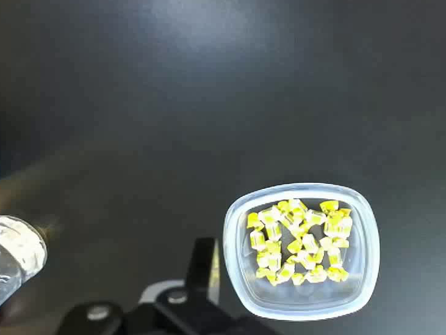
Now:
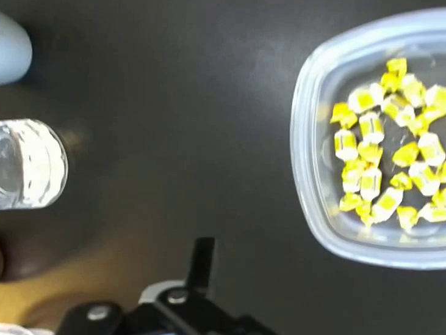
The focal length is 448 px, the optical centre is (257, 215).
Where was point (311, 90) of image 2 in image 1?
[234, 215]
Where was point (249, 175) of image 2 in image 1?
hidden
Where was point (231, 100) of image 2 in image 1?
[176, 208]
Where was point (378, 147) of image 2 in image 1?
[278, 241]
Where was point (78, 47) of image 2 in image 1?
[42, 164]
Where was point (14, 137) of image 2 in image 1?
[3, 241]
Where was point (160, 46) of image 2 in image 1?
[116, 169]
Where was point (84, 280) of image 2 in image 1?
hidden
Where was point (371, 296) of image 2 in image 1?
[278, 321]
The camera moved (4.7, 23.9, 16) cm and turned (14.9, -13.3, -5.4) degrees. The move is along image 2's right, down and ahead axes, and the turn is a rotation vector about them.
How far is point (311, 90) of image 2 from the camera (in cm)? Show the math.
Same point in image 1: (234, 215)
Lens distortion: small
With the camera's turn undone = (234, 215) rotated by (-14.9, 13.3, 5.4) degrees = (335, 338)
Disparity in y = 338 - 90 = 248 px
Pixels from centre = 338 - 215 = 123 px
Depth = (focal length * move down - pixels from centre * move ahead) / disparity = (448 * 23.9 - 123 * 16) / 248 = (10707.2 - 1968) / 248 = 8739.2 / 248 = 35.2 cm
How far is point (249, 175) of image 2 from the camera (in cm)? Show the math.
Same point in image 1: hidden, so can't triangulate
Estimated depth ≈ 40.7 cm
